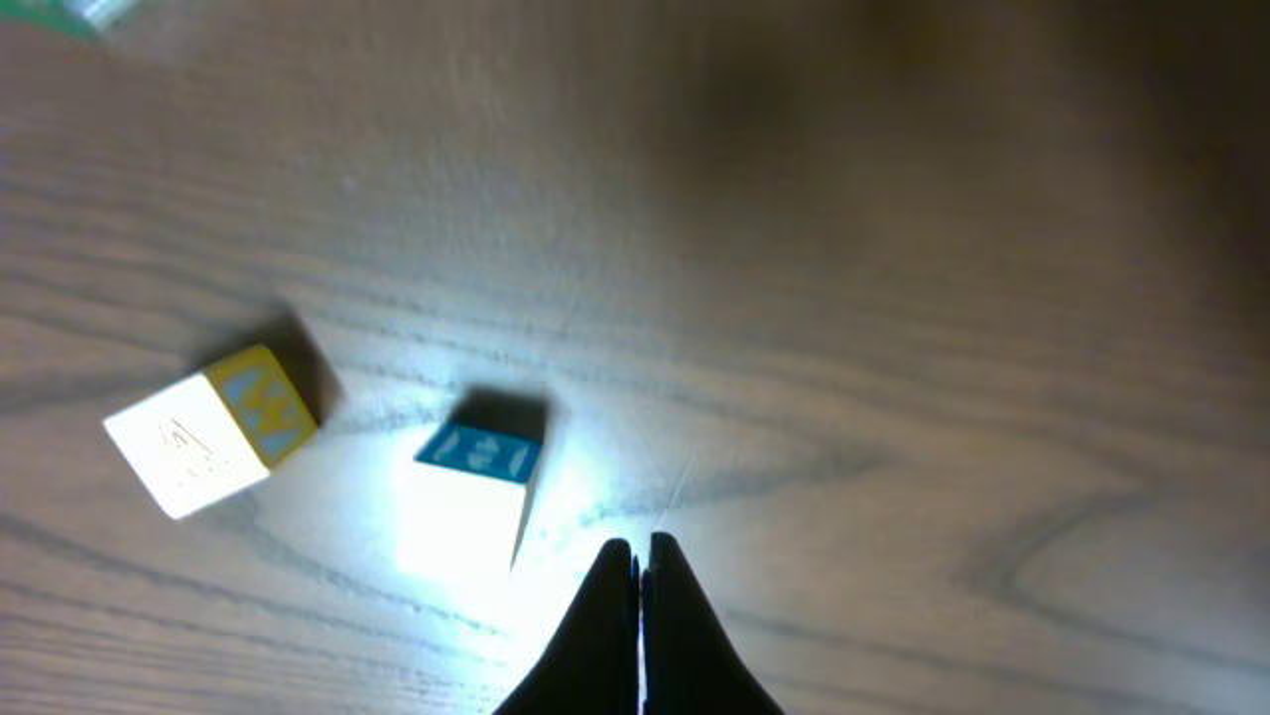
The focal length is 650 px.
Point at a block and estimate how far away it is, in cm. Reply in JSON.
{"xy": [209, 433], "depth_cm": 15.8}
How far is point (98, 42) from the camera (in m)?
0.166
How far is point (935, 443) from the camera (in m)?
0.190
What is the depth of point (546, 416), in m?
0.188
